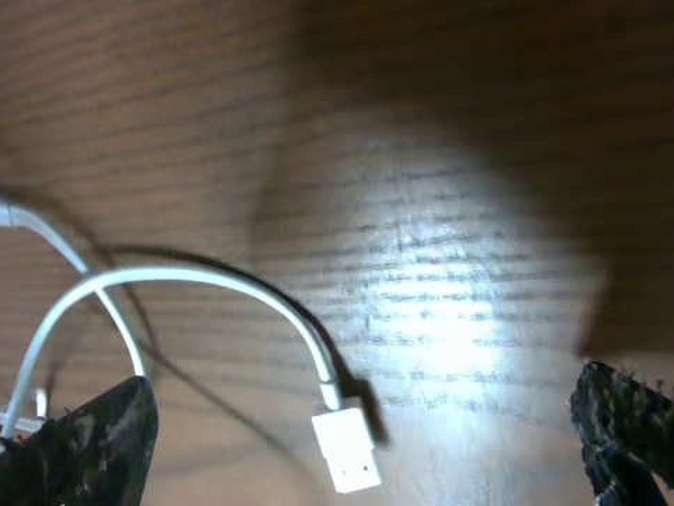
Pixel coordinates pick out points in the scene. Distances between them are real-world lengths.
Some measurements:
What's the straight distance from pixel [148, 20] over to pixel [631, 210]? Tell me briefly. Answer: roughly 108 millimeters
Measure pixel [236, 187] to pixel [54, 78], straight line. Tell me briefly. Answer: About 53 millimeters, straight-line.
From this vantage point, how far off is pixel [239, 456]? Tell me briefly. Answer: Maybe 156 millimeters.
Could you check which is nearer to the camera, pixel [236, 187] or pixel [631, 210]? Tell me briefly. Answer: Pixel [631, 210] is in front.
